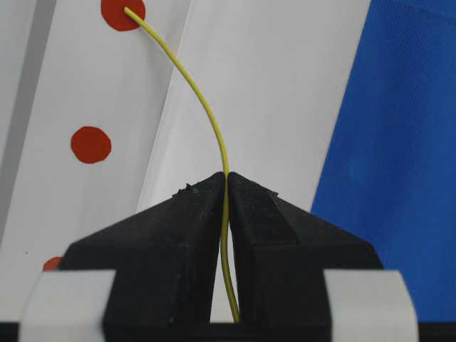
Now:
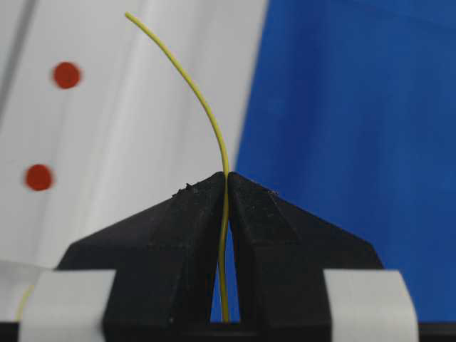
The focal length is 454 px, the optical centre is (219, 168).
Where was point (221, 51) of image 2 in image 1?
[300, 101]
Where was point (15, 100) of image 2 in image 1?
[27, 177]
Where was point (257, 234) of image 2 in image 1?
on the gripper
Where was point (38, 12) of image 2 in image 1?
[55, 54]
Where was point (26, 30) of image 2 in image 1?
[39, 78]
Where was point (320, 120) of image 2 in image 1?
[415, 189]
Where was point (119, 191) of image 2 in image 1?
hidden
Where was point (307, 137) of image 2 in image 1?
[395, 210]
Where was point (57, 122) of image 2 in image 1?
[81, 207]
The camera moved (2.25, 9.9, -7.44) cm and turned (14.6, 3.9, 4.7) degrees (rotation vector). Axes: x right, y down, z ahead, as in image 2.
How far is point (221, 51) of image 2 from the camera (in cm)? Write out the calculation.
Match in image 1: (300, 101)
Lens distortion: small
Without the rotation = (300, 101) rotated by (-14.6, -3.9, -4.7) degrees = (267, 212)
Parallax in y = 212 - 51 = 161 px
Pixels from centre = 212 - 168 = 44 px
Depth = (focal length * move down - pixels from centre * move ahead) / parallax = (454 * 9.9 - 44 * (-7.44)) / 161 = (4494.6 - (-327.36)) / 161 = 4821.96 / 161 = 30.0 cm
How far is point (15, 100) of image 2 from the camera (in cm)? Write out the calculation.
Match in image 1: (27, 177)
Lens distortion: small
Without the rotation = (27, 177) rotated by (-14.6, -3.9, -4.7) degrees = (-14, 317)
Parallax in y = 317 - 100 = 217 px
Pixels from centre = 317 - 168 = 149 px
Depth = (focal length * move down - pixels from centre * move ahead) / parallax = (454 * 9.9 - 149 * (-7.44)) / 217 = (4494.6 - (-1108.56)) / 217 = 5603.16 / 217 = 25.8 cm
